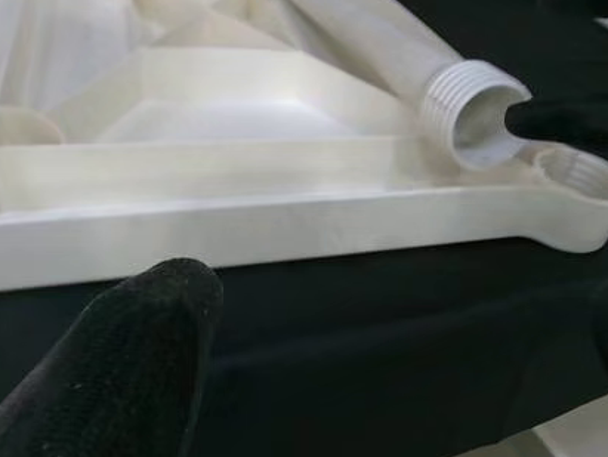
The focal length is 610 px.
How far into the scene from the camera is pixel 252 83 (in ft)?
1.269

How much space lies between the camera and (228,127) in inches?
14.36

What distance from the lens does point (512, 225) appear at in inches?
11.86

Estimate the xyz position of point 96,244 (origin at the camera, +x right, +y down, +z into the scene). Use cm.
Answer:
(-7.9, 0.6, 24.3)

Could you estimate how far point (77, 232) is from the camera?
0.779 feet

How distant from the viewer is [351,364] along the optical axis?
0.247 m

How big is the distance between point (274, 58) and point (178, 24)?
10.3cm

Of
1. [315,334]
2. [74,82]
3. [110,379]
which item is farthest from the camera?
[74,82]

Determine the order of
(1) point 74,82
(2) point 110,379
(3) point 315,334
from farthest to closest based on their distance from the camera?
1. (1) point 74,82
2. (3) point 315,334
3. (2) point 110,379

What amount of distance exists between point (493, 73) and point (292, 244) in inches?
4.83

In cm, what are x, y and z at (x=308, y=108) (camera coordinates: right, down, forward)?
(0.3, -7.7, 39.0)

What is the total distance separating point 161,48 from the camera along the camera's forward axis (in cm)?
37.6

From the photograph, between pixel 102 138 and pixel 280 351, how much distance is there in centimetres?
16.8

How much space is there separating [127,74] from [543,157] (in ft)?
0.785

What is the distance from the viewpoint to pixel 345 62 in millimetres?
419

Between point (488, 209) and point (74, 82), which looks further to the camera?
point (74, 82)

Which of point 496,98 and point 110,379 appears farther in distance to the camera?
point 496,98

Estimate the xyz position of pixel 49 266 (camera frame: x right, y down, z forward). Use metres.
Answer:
(-0.095, 0.014, 0.242)

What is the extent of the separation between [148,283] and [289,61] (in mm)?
320

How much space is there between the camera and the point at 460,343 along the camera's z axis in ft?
0.876

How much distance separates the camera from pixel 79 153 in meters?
0.270

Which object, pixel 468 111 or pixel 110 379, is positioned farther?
pixel 468 111

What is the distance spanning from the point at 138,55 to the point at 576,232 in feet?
0.870
